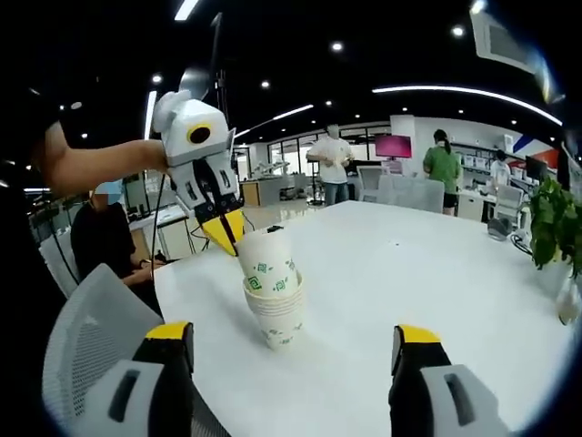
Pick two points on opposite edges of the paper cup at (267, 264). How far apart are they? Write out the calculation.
Physical span ≈ 5.5 cm
Edges: (242, 270), (292, 259)
Span in pixels = √((292 - 242)² + (270 - 259)²) = 51 px
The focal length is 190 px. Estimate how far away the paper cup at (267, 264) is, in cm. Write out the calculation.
Distance = focal length × physical span / span in pixels = 190 × 5.5 / 51 = 20.5 cm
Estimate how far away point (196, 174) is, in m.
0.212
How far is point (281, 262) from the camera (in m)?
0.194
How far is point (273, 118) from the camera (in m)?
4.441
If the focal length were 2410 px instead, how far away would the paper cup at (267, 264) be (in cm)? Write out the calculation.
Distance = focal length × physical span / span in pixels = 2410 × 5.5 / 51 = 259.9 cm
